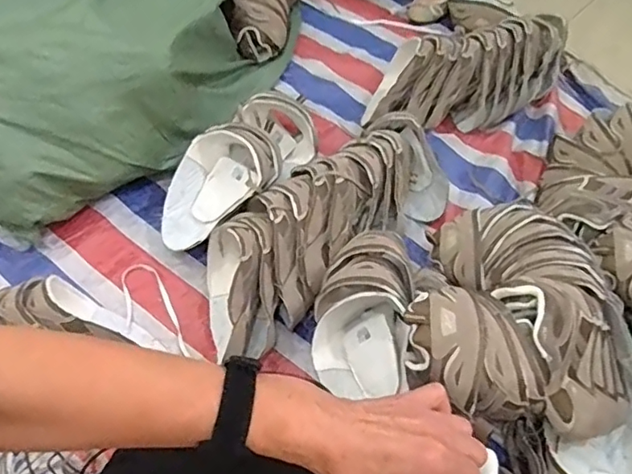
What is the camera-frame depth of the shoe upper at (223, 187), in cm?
101.0
